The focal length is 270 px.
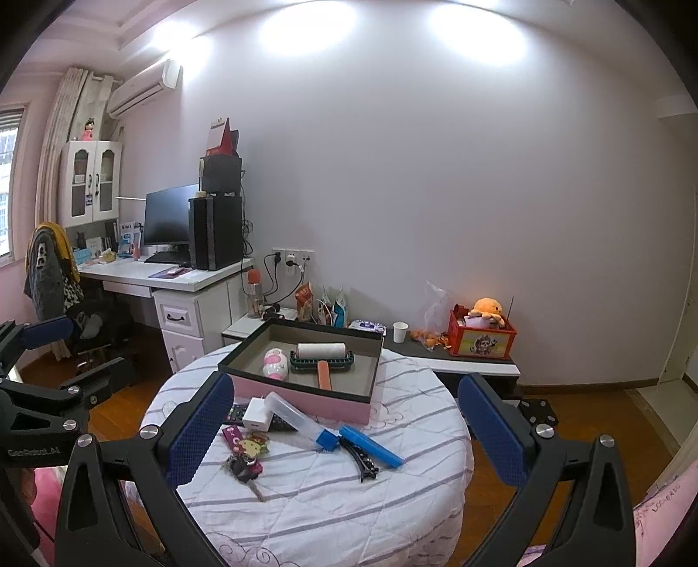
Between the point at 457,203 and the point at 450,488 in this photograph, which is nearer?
the point at 450,488

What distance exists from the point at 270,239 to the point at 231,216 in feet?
0.851

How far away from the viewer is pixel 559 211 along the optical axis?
1.045m

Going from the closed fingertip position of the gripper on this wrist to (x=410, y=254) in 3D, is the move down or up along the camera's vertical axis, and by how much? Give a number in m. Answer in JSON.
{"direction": "up", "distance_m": 0.253}

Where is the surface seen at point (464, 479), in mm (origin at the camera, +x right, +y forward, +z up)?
(171, 290, -256)

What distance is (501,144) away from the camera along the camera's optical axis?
3.379ft

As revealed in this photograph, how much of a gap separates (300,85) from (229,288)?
1.189 meters

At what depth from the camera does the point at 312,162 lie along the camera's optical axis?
4.130ft

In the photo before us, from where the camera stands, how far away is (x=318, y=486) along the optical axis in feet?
0.922

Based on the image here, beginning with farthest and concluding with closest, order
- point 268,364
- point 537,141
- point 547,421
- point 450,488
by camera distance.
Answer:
point 547,421, point 537,141, point 268,364, point 450,488

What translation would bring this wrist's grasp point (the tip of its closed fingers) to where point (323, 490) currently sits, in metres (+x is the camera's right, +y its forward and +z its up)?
(-0.027, 0.146, -0.205)

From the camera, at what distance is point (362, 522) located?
229 mm

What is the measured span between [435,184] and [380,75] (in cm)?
68.0

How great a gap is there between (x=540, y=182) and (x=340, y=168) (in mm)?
1070

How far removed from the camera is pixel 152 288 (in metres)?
1.062

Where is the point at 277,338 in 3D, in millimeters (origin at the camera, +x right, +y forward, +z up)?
(-164, 641, -98)

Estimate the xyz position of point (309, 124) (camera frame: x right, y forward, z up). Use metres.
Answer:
(-0.182, 1.196, 0.916)

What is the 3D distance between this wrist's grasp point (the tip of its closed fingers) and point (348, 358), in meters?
0.424

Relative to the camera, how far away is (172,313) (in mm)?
1062

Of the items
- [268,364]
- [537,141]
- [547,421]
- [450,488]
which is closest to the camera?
[450,488]

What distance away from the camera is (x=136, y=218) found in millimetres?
1591

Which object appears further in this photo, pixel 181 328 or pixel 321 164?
pixel 321 164

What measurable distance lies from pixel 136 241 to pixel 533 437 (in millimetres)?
2284

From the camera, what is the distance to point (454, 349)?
119.1cm

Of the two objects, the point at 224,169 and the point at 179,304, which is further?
the point at 224,169

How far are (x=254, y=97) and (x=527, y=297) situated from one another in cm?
192.0

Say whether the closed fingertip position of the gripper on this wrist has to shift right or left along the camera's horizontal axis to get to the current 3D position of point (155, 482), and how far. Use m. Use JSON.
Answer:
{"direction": "left", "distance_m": 0.048}
